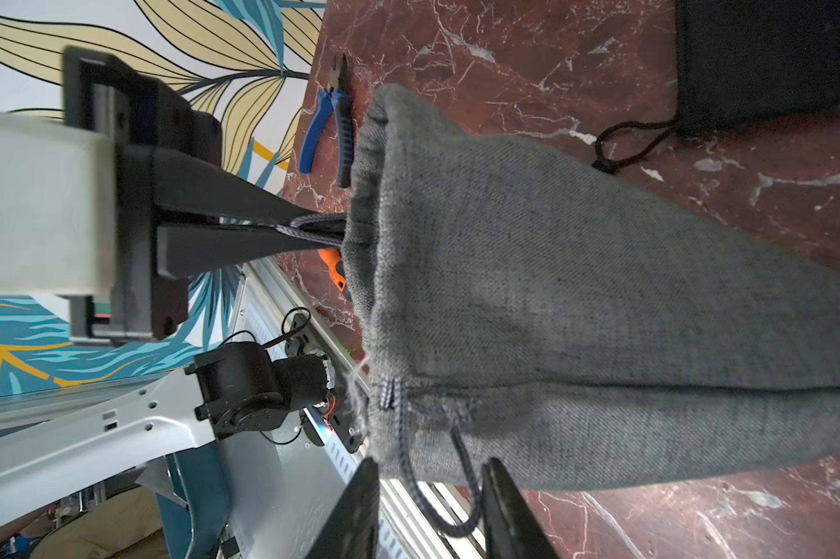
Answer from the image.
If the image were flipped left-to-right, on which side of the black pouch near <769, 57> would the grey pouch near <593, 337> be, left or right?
right
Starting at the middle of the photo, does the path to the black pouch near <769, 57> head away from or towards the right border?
towards
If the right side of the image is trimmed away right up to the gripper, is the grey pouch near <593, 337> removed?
yes
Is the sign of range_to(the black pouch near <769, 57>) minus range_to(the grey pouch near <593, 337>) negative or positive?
positive
